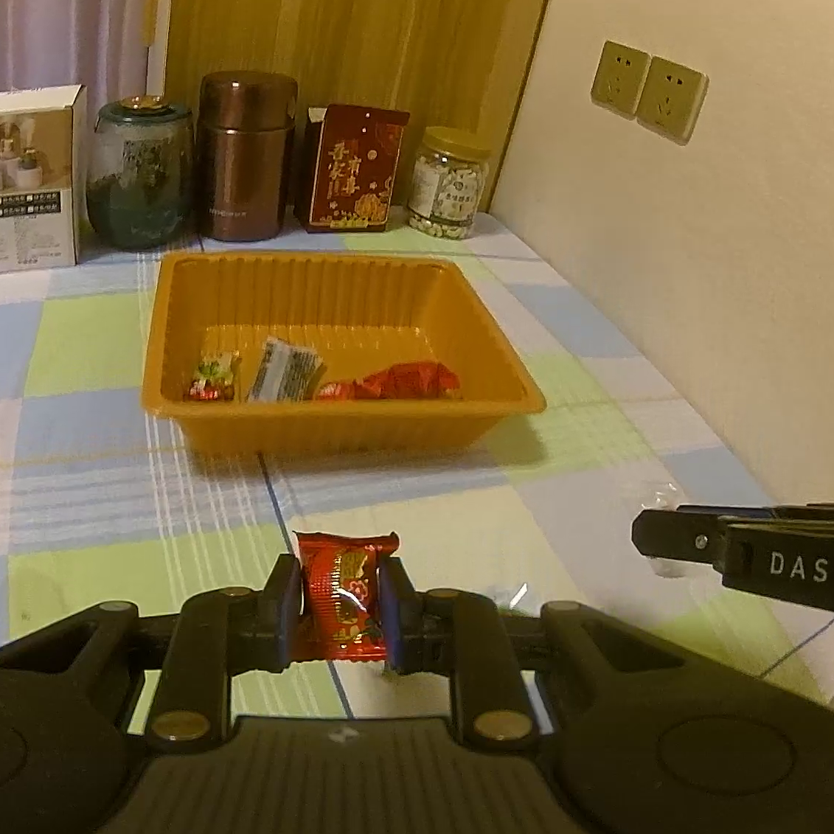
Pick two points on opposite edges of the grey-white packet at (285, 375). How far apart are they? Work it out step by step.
True size ~ 4.3 cm
Edges: (258, 368), (311, 383)
Size in the image = sqrt((311 - 258)**2 + (383 - 368)**2) = 55 px
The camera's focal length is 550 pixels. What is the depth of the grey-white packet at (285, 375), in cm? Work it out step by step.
Distance = focal length * true size / size in the image = 550 * 4.3 / 55 = 43.0 cm
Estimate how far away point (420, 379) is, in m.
0.417
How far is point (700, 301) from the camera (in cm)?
50.0
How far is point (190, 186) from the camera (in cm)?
56.2
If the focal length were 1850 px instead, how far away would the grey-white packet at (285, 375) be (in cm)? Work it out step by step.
Distance = focal length * true size / size in the image = 1850 * 4.3 / 55 = 144.6 cm
